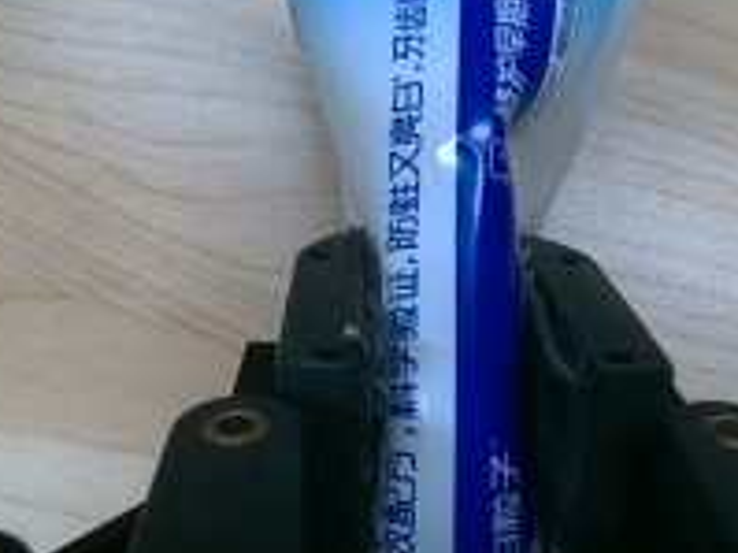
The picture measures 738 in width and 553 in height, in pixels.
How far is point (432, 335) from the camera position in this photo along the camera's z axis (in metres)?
0.085

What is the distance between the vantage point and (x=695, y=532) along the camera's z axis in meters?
0.063

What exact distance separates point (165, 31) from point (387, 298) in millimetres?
83

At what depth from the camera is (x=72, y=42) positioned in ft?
0.472

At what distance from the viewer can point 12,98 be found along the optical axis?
142 mm

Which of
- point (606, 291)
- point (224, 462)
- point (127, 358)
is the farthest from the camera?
point (127, 358)

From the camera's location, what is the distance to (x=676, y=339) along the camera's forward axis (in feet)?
0.432

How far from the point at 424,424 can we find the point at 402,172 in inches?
1.03

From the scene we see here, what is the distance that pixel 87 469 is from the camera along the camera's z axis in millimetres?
129

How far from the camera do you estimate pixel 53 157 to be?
13.9cm

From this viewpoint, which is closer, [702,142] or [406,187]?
[406,187]

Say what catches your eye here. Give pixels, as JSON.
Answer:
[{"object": "blue-and-white toothpaste tube", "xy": [461, 109]}]

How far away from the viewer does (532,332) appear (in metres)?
0.086

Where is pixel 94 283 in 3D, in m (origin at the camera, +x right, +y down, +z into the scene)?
(-0.046, 0.001, 0.135)

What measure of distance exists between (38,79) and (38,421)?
6.0cm

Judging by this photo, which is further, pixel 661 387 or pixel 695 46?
pixel 695 46

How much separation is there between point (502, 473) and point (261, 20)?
0.316 ft

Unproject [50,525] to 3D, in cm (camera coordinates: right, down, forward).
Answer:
(-5.0, 3.9, 12.7)
